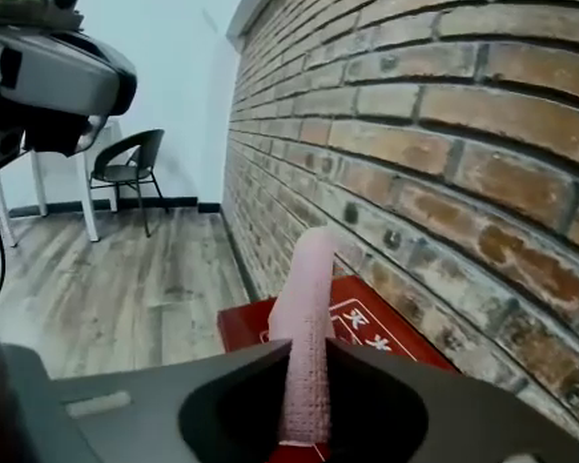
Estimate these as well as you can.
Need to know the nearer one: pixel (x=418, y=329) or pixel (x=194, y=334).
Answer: pixel (x=418, y=329)
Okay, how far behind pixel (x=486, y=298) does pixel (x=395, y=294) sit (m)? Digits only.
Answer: 0.102
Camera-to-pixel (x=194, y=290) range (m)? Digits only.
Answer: 0.913
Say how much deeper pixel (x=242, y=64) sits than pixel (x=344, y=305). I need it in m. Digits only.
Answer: 0.938
